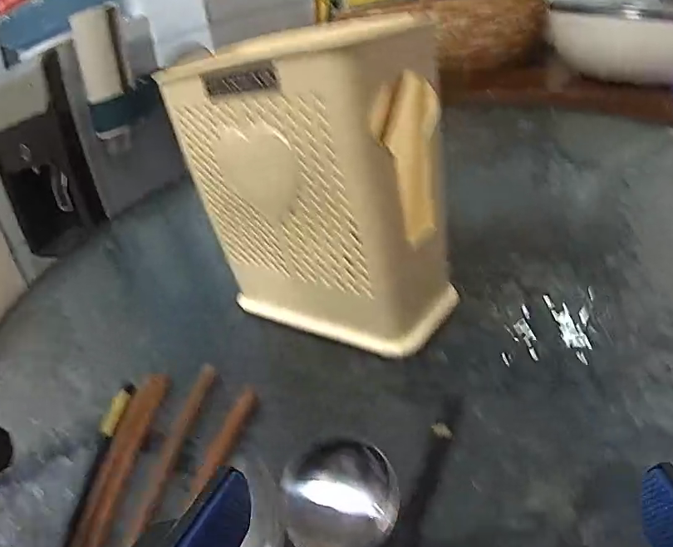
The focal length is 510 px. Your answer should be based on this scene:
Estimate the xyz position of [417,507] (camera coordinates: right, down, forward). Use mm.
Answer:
(29, 89, 180)

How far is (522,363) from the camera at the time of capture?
9.08 inches

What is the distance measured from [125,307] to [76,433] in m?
0.13

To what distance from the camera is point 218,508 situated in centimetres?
9.4

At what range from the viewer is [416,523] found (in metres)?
0.17

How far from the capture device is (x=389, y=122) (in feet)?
0.67

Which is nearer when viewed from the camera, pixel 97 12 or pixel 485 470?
pixel 485 470

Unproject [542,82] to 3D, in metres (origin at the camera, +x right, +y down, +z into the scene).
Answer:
(0.297, -0.297, 0.693)

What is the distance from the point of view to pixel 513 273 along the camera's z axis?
0.972ft

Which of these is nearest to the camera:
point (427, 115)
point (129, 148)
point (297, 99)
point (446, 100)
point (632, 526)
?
point (632, 526)

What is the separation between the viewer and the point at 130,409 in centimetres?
26.5

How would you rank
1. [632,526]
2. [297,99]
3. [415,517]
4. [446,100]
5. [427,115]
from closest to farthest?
[632,526] < [415,517] < [297,99] < [427,115] < [446,100]

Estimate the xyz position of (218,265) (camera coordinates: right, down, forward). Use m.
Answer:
(-0.094, -0.007, 0.397)

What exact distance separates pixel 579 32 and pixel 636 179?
0.37 meters

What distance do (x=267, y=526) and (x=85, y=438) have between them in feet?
0.50

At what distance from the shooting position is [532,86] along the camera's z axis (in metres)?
0.69

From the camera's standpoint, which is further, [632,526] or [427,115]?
[427,115]

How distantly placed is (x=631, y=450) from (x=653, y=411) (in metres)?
0.03

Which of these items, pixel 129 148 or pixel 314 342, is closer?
pixel 314 342

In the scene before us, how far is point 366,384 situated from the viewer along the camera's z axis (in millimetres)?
245

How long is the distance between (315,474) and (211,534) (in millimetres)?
95

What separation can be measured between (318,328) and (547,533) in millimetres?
167

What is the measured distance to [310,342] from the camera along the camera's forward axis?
0.28 m
